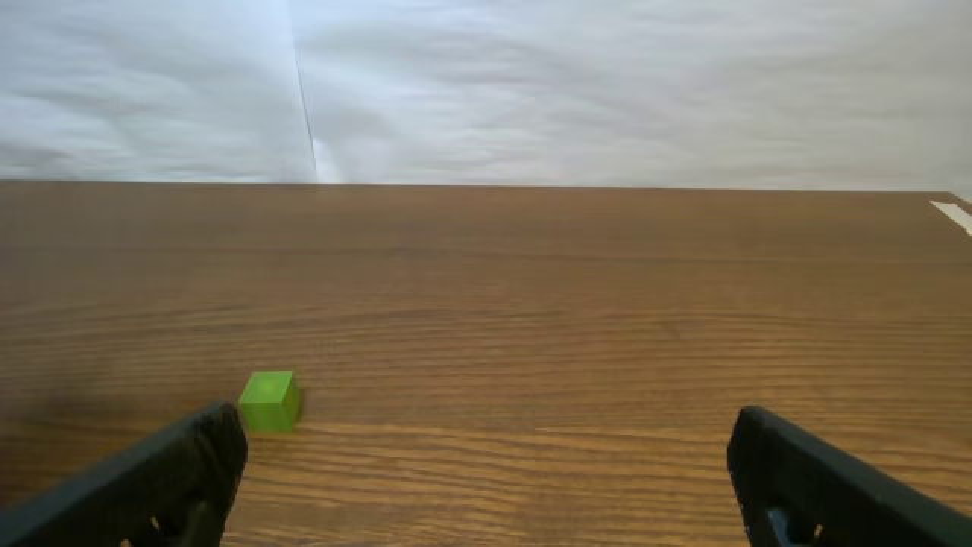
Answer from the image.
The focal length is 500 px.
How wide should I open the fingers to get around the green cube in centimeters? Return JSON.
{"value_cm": 3.5}

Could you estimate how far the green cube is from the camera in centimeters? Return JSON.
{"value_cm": 29.3}

